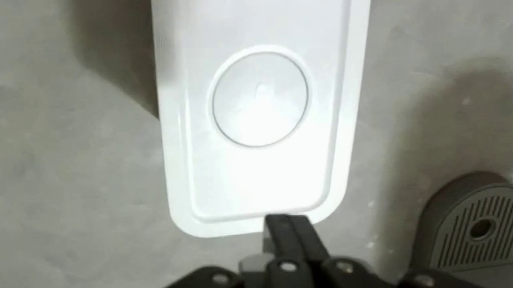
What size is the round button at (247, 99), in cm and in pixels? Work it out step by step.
Actual span ≈ 5.0 cm
Opposite edges: (213, 99), (307, 99)
Span in the image = 307 − 213 = 94 px
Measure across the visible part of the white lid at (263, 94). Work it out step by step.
Actual span ≈ 10.7 cm
Opposite edges: (158, 94), (358, 94)
Span in the image = 358 − 158 = 200 px
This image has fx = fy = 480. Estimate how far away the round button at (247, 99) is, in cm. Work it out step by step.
Distance = focal length × actual span ÷ span in the image = 480 × 5.0 ÷ 94 = 25.5 cm
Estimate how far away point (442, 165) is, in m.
0.492
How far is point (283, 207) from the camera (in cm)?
28.5
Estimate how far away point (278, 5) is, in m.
0.229
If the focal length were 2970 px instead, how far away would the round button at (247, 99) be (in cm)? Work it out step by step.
Distance = focal length × actual span ÷ span in the image = 2970 × 5.0 ÷ 94 = 158.0 cm
